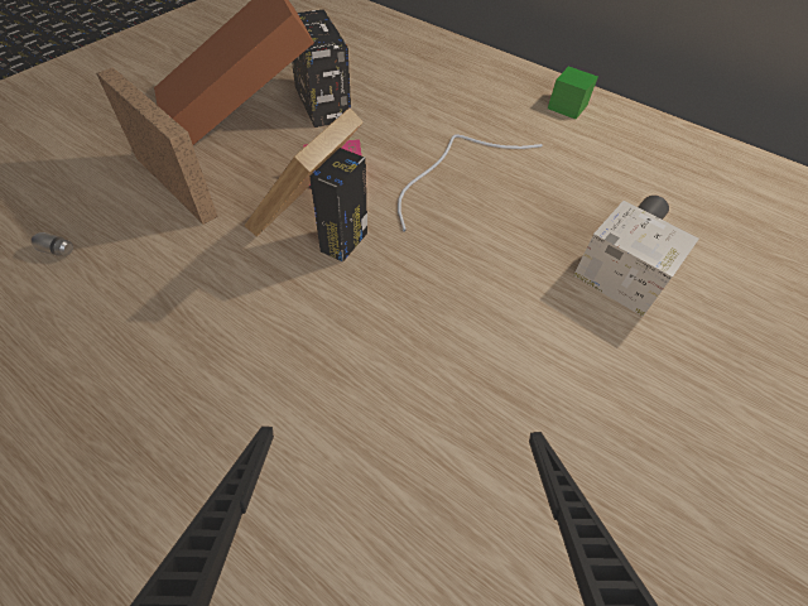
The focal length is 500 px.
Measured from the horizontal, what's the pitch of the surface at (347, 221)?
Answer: 90 degrees
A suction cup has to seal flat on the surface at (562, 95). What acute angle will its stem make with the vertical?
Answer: 90 degrees
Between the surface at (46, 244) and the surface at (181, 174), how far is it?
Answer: 17.7 centimetres
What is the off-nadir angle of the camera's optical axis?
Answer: 37 degrees
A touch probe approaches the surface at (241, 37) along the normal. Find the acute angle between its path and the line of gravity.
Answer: 32 degrees
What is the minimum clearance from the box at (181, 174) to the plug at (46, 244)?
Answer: 13.4 centimetres
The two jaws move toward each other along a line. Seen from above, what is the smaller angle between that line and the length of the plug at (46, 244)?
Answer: 15 degrees
